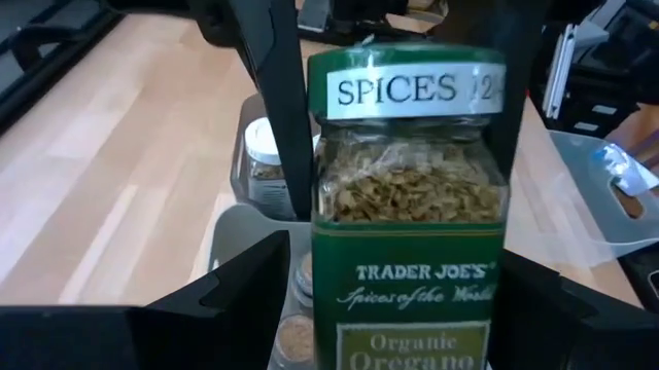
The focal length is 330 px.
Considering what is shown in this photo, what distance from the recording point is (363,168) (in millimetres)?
67

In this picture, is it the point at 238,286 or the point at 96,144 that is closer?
the point at 238,286

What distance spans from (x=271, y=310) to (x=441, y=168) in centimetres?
5.5

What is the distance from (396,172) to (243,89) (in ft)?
1.503

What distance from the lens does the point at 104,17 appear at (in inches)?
20.07

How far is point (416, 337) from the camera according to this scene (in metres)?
0.071

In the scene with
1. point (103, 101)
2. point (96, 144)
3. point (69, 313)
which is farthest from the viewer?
point (103, 101)

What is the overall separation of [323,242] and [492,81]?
1.87 inches

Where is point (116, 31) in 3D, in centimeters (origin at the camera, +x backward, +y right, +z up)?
(-51.7, -33.8, 24.7)

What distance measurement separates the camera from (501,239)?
0.226 ft

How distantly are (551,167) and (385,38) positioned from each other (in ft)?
1.184

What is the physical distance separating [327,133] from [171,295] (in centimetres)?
4.6

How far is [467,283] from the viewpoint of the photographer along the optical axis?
69 millimetres

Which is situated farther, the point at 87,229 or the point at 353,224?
the point at 87,229

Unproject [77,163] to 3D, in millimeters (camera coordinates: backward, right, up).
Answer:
(-353, -273, 27)

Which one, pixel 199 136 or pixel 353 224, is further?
pixel 199 136

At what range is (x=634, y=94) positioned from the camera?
645mm

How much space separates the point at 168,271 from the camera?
0.299m

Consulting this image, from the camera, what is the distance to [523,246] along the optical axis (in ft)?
1.262

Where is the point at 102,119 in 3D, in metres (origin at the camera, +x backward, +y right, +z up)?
(-0.399, -0.278, 0.083)

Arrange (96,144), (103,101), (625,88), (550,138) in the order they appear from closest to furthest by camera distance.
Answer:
(96,144) < (103,101) < (550,138) < (625,88)

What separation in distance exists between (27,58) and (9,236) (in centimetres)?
27.5

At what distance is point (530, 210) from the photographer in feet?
1.386
